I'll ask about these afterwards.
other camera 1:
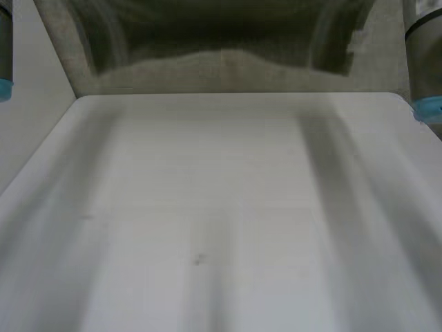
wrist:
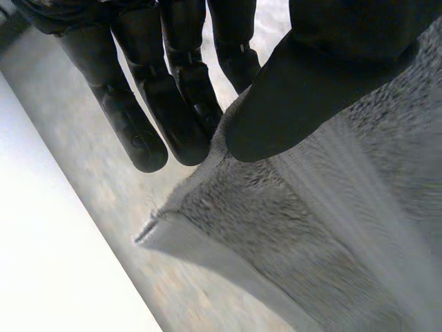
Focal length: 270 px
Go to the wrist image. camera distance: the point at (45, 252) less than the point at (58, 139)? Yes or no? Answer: yes
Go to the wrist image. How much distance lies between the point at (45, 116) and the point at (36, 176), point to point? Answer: 21 cm
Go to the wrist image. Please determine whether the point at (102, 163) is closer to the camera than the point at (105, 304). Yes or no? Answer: no
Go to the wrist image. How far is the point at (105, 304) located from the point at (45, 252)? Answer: 17 cm
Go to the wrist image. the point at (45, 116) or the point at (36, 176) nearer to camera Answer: the point at (36, 176)
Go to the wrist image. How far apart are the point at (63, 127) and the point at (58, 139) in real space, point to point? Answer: 4 cm
